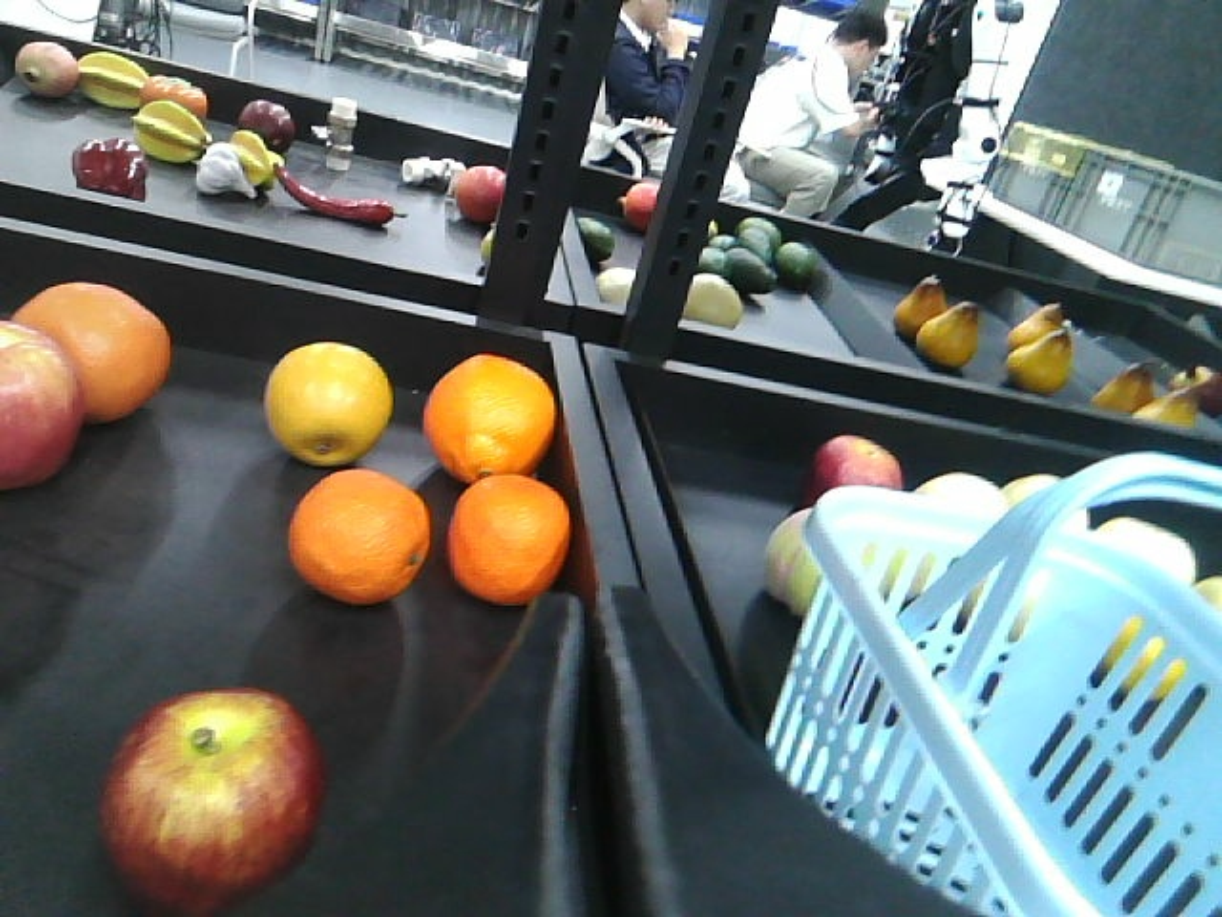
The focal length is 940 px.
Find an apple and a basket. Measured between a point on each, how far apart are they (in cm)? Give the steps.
Apple: at (212, 791), depth ≈ 31.4 cm
Basket: at (898, 575), depth ≈ 49.3 cm
Offset in the image plane ≈ 28.7 cm
Depth offset = 49.3 - 31.4 = 17.9 cm
Distance = √(offset in the image plane² + depth offset²) = √(28.7² + 17.9²) = 33.8 cm
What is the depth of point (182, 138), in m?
1.188
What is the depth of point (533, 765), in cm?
8.1
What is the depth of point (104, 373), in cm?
59.3
